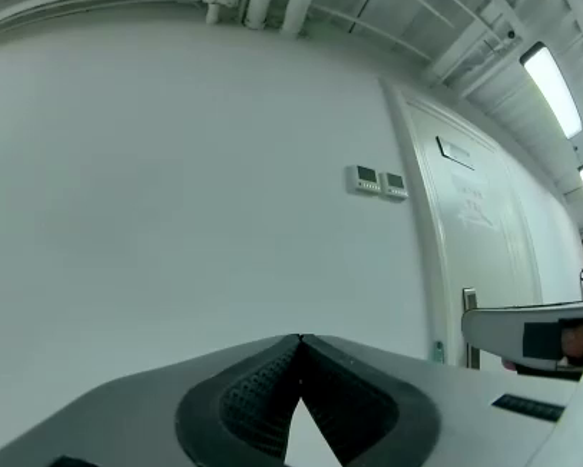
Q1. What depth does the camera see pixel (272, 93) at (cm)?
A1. 62.9 centimeters or so.

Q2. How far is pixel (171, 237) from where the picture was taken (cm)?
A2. Its depth is about 42.3 centimeters.

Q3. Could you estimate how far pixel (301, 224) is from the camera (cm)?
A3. Estimated at 51.9 centimeters.

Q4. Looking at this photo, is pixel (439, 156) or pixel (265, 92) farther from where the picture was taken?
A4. Pixel (439, 156) is more distant.

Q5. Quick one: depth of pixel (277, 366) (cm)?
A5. Roughly 8.5 centimeters from the viewpoint.

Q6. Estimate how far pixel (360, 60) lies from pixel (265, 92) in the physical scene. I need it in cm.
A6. Looks like 65.7 centimeters.

